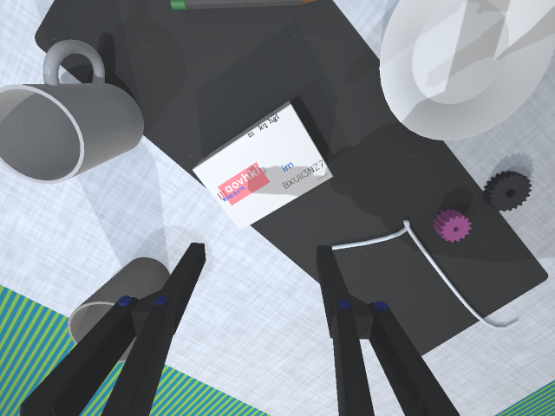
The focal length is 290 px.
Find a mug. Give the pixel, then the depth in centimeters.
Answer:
(50, 133), 29.0 centimeters

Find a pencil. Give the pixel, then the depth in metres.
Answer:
(231,3), 0.281 metres

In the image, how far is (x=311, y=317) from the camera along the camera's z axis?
449 mm

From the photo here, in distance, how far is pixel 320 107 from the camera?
1.074 ft

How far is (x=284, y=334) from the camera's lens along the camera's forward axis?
463 millimetres

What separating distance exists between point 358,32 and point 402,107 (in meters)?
0.089

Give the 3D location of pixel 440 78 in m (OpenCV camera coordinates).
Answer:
(0.174, -0.138, 0.312)

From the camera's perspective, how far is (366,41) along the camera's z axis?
0.990 feet

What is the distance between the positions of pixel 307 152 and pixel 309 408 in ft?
1.592

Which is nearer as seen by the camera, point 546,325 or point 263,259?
point 263,259

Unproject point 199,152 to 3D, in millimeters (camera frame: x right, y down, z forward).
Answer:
(-93, -65, 347)

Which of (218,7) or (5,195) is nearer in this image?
(218,7)

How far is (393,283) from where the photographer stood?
1.390ft

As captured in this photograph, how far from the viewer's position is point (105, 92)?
0.284 m

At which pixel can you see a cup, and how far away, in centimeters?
(125,282), 34.1 centimeters

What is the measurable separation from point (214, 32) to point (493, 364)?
64.3 centimetres

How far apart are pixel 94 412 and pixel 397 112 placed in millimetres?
2266

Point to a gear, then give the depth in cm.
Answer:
[452,225], 36.2 cm

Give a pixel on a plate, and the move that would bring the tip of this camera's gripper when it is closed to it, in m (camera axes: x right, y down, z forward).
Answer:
[464,62], offset (0.205, -0.178, 0.134)

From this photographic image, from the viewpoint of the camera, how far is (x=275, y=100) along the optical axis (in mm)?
324

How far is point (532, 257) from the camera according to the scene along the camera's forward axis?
16.01 inches

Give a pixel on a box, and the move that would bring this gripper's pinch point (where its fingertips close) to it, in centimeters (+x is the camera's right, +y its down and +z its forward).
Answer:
(263, 167), offset (-0.5, -6.9, 13.3)
